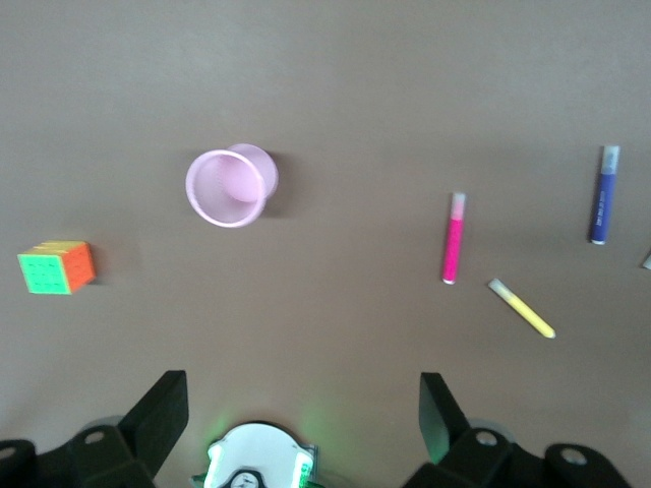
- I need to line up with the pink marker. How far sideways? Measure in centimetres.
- right by 18.4 cm
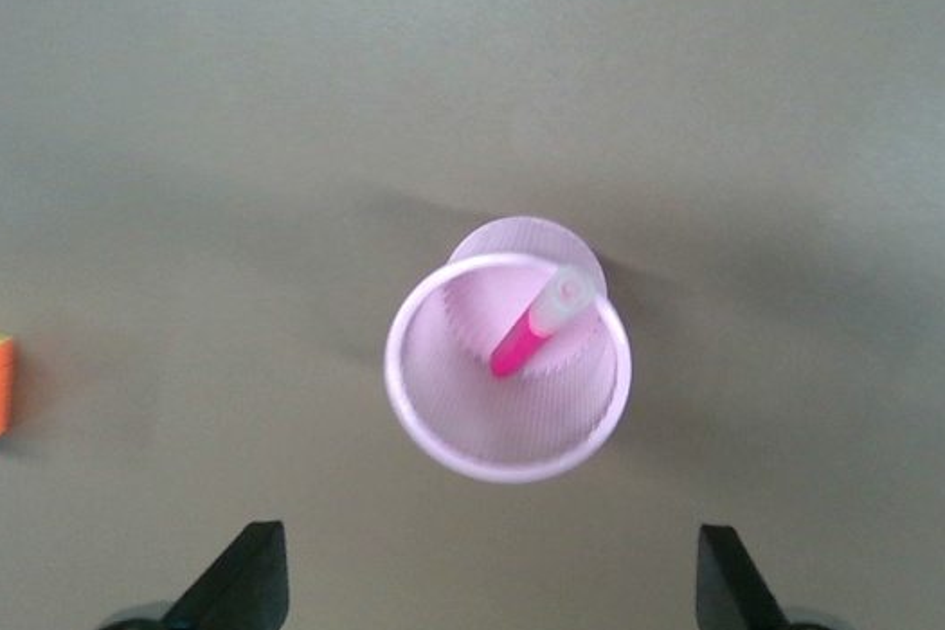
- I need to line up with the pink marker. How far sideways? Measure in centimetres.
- right by 2.2 cm
